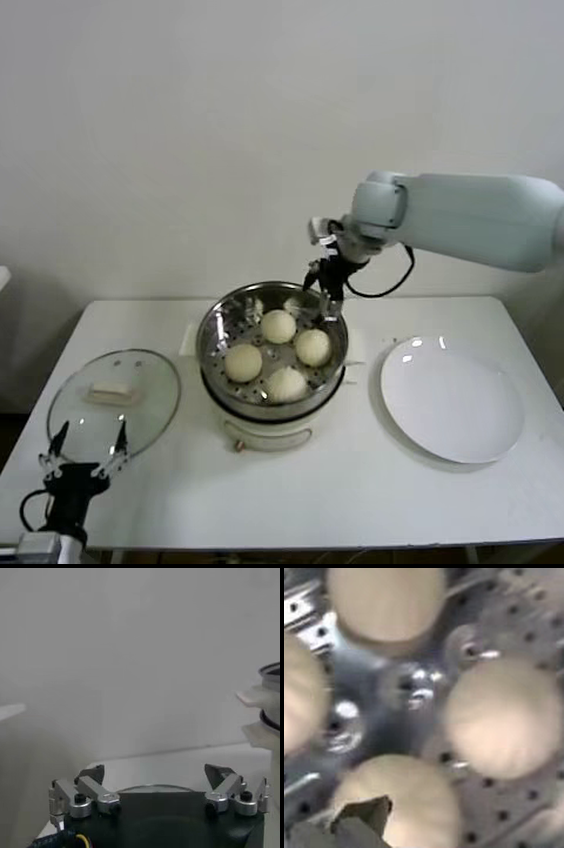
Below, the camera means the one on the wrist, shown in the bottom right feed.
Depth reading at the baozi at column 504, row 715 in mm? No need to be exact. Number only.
288
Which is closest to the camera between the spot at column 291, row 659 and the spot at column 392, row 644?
spot at column 291, row 659
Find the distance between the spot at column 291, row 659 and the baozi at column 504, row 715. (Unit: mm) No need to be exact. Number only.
123
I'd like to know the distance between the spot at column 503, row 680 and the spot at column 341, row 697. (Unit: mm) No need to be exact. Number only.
104
